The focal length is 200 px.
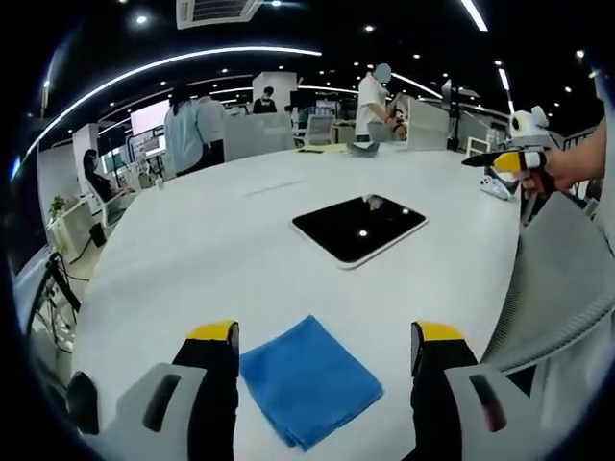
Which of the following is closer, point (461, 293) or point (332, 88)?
point (461, 293)

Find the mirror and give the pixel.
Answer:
(359, 229)

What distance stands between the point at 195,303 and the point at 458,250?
411 mm

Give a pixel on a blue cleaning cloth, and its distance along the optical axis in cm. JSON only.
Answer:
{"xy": [309, 380], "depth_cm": 13.5}

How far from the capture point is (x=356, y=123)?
65.91 inches

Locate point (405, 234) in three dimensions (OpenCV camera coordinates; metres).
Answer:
(0.148, -0.001, 0.327)

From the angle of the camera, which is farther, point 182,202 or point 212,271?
point 182,202

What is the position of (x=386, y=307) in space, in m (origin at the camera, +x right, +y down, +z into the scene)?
(0.077, 0.083, 0.211)

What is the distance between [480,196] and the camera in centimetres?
51.3

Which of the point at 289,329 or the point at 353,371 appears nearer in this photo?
the point at 353,371

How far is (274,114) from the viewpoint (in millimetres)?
1119

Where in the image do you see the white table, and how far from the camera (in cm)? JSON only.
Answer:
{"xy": [210, 250], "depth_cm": 31.2}

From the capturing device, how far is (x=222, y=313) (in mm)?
207

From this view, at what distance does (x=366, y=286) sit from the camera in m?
0.240

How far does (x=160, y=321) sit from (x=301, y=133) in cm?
335.1

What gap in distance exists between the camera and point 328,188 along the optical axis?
529 millimetres

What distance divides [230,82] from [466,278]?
743.4cm

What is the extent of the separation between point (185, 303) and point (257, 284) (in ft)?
0.340

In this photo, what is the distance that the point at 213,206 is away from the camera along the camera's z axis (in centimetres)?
47.2

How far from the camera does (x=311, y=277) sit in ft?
0.848
